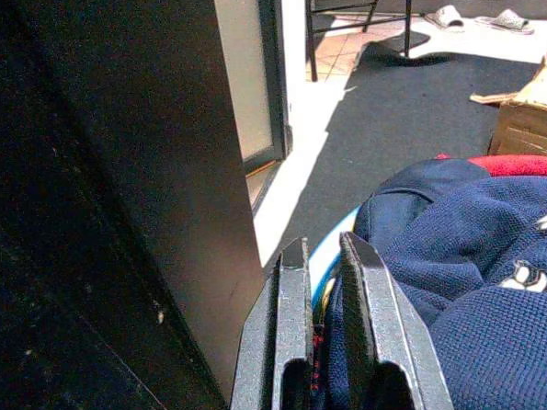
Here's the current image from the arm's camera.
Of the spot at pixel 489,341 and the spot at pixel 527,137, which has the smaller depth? the spot at pixel 489,341
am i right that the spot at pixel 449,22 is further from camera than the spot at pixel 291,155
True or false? true
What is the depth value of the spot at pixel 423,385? approximately 0.064 meters
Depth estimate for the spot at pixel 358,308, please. approximately 0.079 meters
